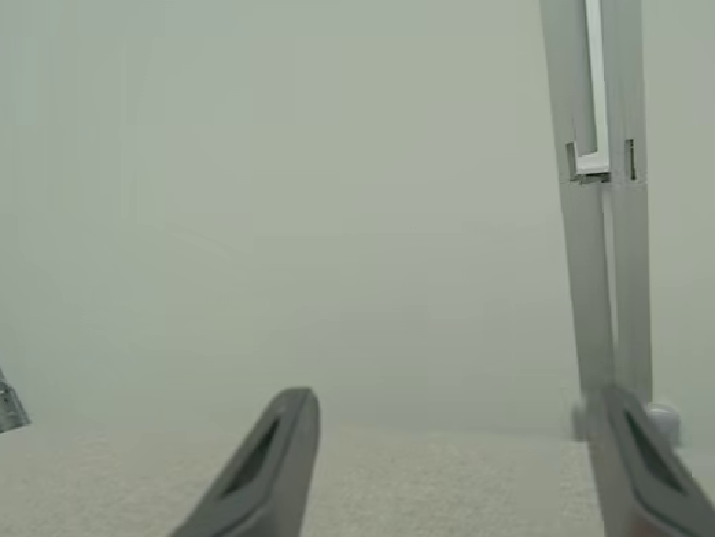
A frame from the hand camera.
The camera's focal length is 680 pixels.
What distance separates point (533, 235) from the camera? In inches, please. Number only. 25.9
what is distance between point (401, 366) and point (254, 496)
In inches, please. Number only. 28.1
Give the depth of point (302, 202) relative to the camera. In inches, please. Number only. 30.9
